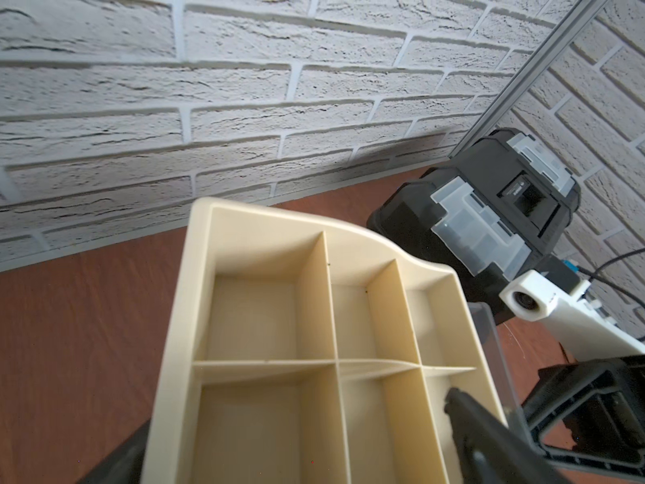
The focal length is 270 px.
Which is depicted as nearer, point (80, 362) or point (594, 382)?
point (594, 382)

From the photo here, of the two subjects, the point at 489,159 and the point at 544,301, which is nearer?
the point at 544,301

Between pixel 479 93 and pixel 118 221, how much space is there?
0.727 meters

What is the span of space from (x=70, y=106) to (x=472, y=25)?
538 mm

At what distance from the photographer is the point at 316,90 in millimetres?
373

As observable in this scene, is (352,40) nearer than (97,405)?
No

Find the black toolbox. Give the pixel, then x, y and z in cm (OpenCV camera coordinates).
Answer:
(485,209), at (21.3, -3.9, 35.8)

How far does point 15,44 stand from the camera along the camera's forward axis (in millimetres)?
200

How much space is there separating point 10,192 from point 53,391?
0.193 m

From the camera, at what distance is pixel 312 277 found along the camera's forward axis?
134 millimetres

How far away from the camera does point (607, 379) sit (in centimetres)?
18.7

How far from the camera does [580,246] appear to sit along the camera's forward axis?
0.632m

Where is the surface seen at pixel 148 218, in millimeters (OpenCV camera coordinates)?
(-249, -31, 388)

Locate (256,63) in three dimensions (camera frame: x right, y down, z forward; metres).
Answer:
(-0.073, -0.183, 0.303)

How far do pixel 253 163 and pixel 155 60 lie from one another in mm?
176

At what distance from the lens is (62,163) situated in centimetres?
27.7

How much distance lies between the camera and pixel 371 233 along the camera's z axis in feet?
0.453

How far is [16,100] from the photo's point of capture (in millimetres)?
223
